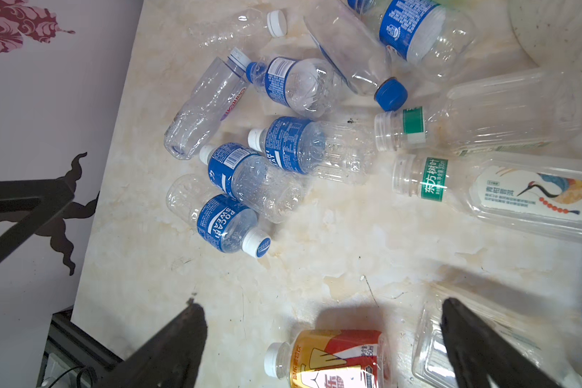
- If a robot mixed up left and right and fetched what it thought was the left one of the white-capped bottle at x=225, y=222 and the blue-labelled bottle at x=430, y=33 in this image, which would it bring, the blue-labelled bottle at x=430, y=33 or the white-capped bottle at x=225, y=222?
a) the blue-labelled bottle
b) the white-capped bottle
- a)
- Trimming the picture strip by strip from its top, does the blue-labelled bottle at x=430, y=33 survive longer than the white-capped bottle at x=225, y=222?
a) yes
b) no
- b)
- If the arm on the image's left takes whichever of the two is further left, which does it take, the white-capped bottle at x=225, y=222 or the blue-labelled bottle at x=430, y=33?
a) the blue-labelled bottle
b) the white-capped bottle
- b)
